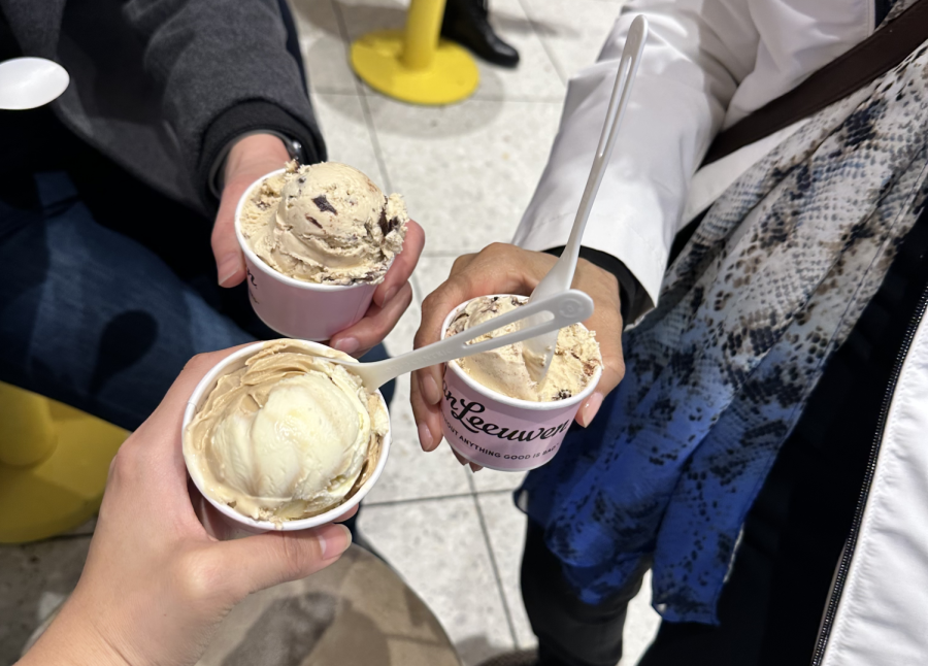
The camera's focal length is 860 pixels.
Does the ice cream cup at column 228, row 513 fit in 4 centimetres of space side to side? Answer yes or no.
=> no
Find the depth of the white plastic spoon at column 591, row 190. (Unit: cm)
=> roughly 37.2 centimetres
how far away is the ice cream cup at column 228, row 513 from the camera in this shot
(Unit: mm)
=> roughly 330 millimetres
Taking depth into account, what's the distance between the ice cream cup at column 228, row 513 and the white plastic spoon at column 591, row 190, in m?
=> roughly 0.201 metres
